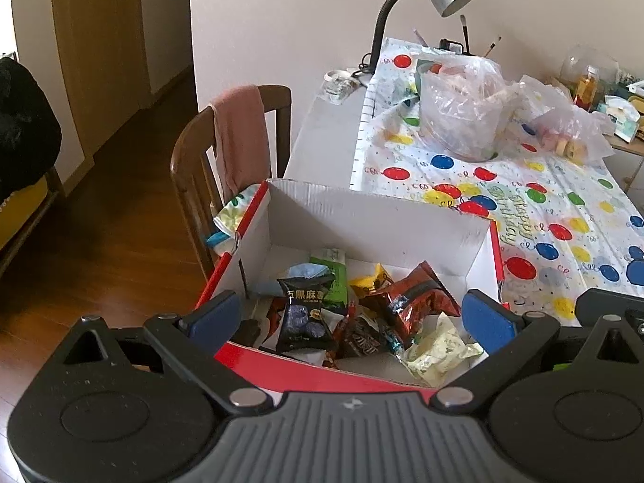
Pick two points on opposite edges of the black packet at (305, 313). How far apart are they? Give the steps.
Real size ≈ 6.3 cm
Endpoints: (304, 278), (306, 348)
Size in the image = √((306 − 304)² + (348 − 278)²) = 70 px
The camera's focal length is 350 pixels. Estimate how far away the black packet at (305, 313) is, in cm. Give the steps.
Distance = focal length × real size / size in the image = 350 × 6.3 / 70 = 31.5 cm
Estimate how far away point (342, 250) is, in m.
0.43
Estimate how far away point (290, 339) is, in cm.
28.7
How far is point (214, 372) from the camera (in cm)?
6.7
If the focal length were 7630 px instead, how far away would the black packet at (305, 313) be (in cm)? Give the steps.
Distance = focal length × real size / size in the image = 7630 × 6.3 / 70 = 686.7 cm
